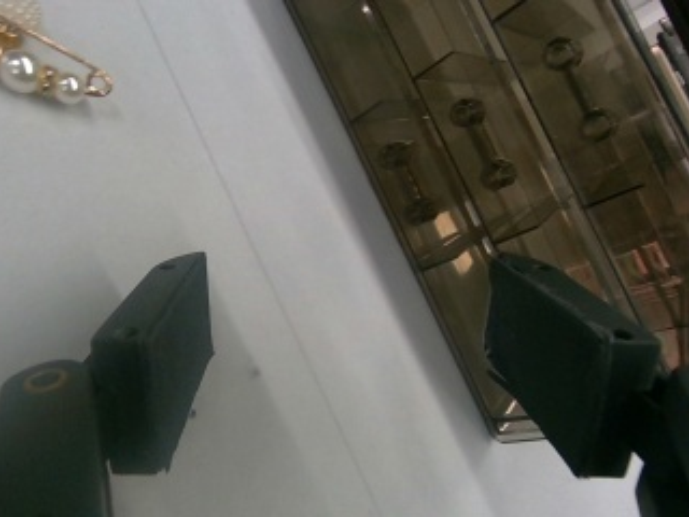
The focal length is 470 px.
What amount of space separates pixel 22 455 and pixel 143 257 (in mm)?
76

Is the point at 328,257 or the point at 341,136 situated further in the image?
the point at 341,136

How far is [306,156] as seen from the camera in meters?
0.181

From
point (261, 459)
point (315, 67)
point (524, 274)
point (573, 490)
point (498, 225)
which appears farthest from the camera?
point (573, 490)

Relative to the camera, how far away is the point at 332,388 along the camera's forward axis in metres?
0.154

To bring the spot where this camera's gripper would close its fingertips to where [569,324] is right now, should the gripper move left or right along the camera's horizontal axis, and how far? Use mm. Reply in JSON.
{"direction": "right", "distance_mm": 36}

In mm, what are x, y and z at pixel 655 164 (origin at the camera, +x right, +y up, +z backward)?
(95, 29, -151)

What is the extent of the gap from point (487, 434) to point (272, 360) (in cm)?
12.4

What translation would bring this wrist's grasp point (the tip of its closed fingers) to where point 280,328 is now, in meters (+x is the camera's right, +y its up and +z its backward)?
(-0.020, -0.016, -0.033)

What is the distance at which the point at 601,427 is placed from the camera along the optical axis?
73 mm

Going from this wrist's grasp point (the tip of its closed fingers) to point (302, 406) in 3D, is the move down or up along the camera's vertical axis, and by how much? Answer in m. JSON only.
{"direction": "down", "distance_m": 0.039}

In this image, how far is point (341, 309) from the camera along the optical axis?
0.553 feet

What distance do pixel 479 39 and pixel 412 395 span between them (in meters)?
0.133

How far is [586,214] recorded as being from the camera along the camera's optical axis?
166mm

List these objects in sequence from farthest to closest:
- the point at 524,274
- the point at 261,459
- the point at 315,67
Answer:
1. the point at 315,67
2. the point at 261,459
3. the point at 524,274

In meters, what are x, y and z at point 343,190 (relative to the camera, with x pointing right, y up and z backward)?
(-0.001, 0.028, -0.192)

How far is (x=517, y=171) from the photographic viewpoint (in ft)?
0.568

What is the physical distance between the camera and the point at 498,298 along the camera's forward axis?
0.098 meters

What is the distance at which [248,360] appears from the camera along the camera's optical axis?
5.25 inches

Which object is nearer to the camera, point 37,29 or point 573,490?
point 37,29

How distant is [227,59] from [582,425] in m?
0.155

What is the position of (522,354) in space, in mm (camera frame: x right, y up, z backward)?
(33, -18, -91)

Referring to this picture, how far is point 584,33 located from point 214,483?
0.555 feet

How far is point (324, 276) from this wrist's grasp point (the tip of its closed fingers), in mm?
55

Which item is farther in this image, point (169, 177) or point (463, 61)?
point (463, 61)

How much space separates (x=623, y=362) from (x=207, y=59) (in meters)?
0.150

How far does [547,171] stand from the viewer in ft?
0.551
